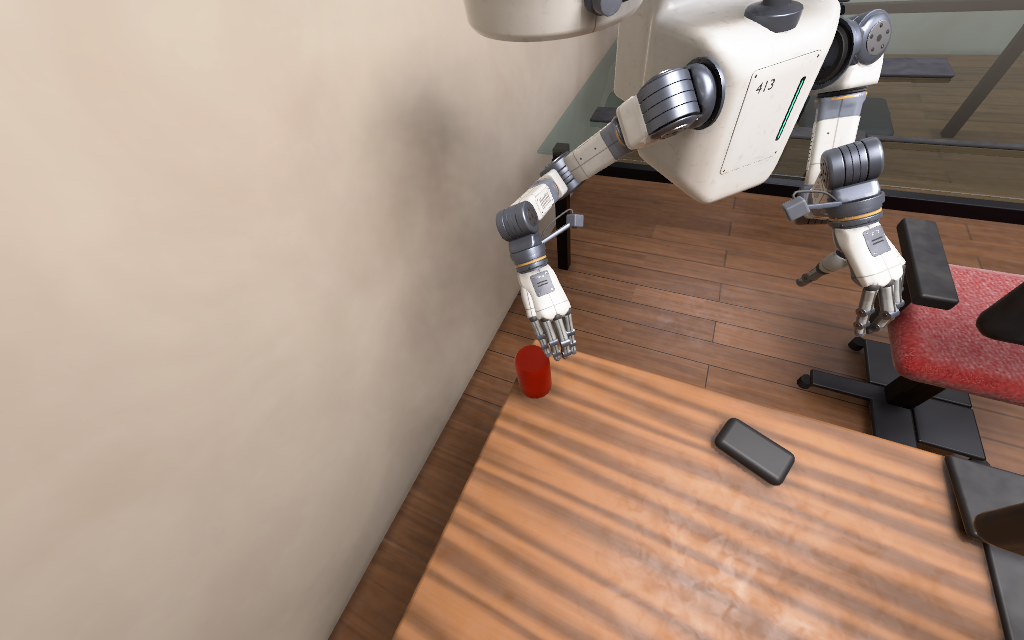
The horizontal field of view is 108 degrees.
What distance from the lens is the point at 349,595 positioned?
1.316 m

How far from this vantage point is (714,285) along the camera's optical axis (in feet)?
6.416

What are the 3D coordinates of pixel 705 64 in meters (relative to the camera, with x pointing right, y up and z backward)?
(0.303, 0.400, -0.585)

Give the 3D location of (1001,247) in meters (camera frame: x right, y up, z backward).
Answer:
(2.444, 0.362, -1.865)

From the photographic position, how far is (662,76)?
57.0 centimetres

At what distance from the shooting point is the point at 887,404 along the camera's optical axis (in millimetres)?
1418

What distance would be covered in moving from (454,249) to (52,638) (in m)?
1.209

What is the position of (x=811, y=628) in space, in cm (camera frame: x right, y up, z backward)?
(47.5, -48.9, -59.2)

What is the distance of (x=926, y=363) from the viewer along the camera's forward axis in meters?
1.019

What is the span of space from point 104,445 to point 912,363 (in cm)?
180.5

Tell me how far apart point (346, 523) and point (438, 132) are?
125.9cm

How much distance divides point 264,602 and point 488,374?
43.20 inches

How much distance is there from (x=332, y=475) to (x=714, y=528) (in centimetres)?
97.6

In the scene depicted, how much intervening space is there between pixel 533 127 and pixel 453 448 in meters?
1.498

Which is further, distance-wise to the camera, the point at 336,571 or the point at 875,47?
the point at 336,571

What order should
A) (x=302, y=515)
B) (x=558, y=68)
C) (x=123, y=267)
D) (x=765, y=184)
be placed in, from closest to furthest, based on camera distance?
(x=123, y=267) < (x=302, y=515) < (x=765, y=184) < (x=558, y=68)

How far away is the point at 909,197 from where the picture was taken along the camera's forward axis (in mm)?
1191

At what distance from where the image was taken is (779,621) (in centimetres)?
60.2

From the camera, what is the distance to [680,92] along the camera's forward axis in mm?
571

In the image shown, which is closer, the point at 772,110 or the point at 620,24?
the point at 772,110

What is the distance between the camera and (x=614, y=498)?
74.2 cm

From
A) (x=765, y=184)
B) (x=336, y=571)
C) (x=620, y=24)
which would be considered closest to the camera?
(x=620, y=24)

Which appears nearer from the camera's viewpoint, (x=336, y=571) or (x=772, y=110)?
(x=772, y=110)
